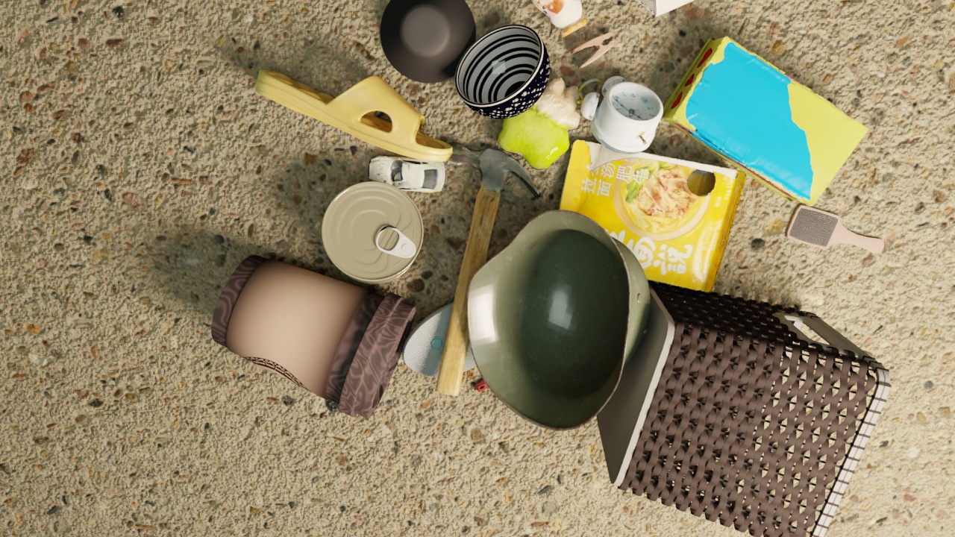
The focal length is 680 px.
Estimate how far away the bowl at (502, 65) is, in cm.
85.7
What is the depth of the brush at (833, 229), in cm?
93.8
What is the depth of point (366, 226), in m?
0.863
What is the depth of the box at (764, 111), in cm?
87.3
